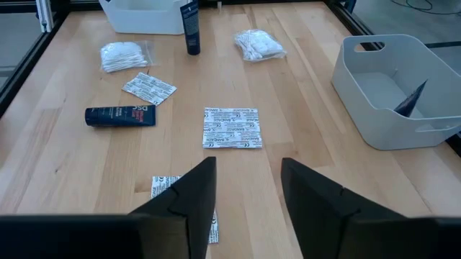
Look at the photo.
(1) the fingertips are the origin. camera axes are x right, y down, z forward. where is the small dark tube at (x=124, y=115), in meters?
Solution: -0.176, -0.040, 0.260
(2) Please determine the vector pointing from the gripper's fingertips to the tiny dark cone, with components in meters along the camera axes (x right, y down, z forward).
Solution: 0.222, -0.047, 0.195
